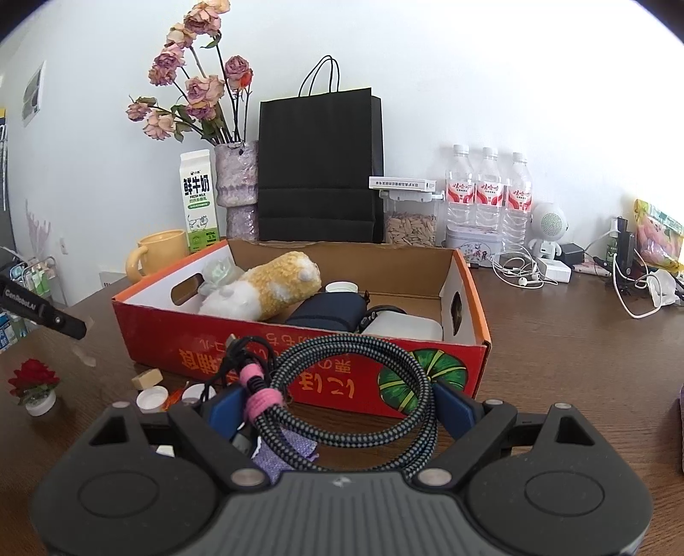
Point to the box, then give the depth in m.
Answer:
(150,325), 0.243 m

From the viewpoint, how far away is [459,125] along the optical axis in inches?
21.78

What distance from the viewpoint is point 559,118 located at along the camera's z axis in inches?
18.43

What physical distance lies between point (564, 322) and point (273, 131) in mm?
626

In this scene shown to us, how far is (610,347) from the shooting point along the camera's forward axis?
286 mm

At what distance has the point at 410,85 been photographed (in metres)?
0.54

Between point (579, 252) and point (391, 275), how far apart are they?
460mm

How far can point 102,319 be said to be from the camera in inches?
14.73

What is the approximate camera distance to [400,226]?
571mm

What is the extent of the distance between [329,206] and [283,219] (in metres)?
0.11

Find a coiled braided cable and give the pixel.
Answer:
(355, 355)

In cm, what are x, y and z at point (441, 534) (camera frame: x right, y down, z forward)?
(1.6, 3.6, 3.9)

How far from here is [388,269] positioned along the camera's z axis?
0.41 metres

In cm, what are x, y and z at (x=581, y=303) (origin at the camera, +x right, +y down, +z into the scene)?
(37.9, -1.0, 40.1)

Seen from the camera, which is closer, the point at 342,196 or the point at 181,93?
the point at 342,196

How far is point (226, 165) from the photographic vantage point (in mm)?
613

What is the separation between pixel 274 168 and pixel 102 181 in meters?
0.87

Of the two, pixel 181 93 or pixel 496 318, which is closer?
pixel 496 318

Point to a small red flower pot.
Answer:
(34, 385)

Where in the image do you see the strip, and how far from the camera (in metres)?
[84,355], 0.289 metres

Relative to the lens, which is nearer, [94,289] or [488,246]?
[488,246]
